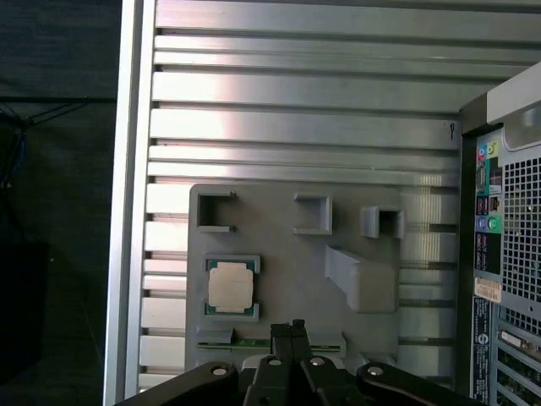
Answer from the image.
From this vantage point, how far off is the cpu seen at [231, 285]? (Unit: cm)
32.9
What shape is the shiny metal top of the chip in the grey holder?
Roughly square, with rounded corners
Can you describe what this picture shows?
A dark gripper reaches over a grey plate with several holders, one containing a processor chip, on a ridged metal surface beside the back of a computer case.
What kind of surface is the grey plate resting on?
A ridged metal surface
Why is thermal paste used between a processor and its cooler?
It fills tiny air gaps so heat passes to the cooler more easily.
